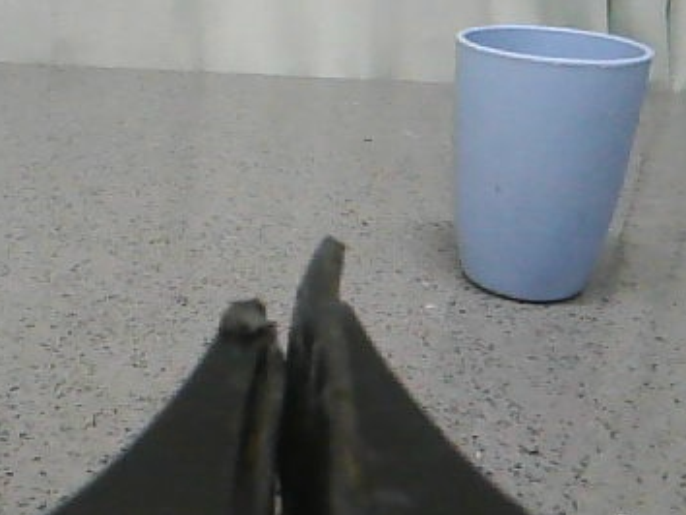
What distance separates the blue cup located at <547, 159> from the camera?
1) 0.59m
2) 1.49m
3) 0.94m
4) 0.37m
4
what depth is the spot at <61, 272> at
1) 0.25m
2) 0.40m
2
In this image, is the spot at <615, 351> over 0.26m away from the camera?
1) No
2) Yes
2
